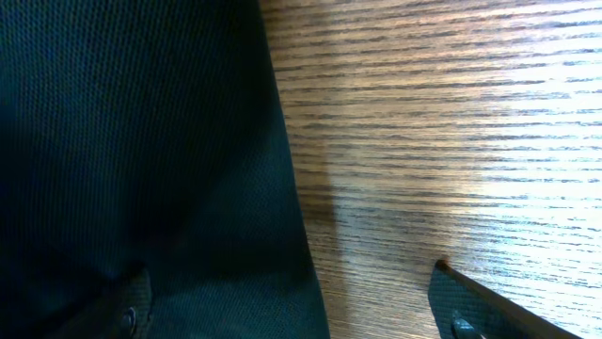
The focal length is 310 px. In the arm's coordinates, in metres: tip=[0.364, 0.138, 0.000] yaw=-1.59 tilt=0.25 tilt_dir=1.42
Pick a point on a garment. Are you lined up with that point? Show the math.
Garment: pixel (147, 180)
Spot straight below the gripper: (298, 276)
Gap right in the image ≈ -0.041 m
Gap up in the image ≈ 0.033 m
Image right, in the arm's axes = (cos(yaw), sin(yaw)) = (cos(-1.59), sin(-1.59)) = (-0.019, -1.000)
Image up, in the arm's axes = (-sin(yaw), cos(yaw)) = (1.000, -0.019)
Move = gap right × image right + gap up × image up = -0.041 × (-0.019, -1.000) + 0.033 × (1.000, -0.019) = (0.034, 0.040) m
Target = tip + move = (0.364, 0.138) + (0.034, 0.040) = (0.398, 0.178) m
Length of the move = √(0.034² + 0.040²) = 0.052 m
Lined up (within 0.02 m)? 0.052 ≥ 0.02, so no
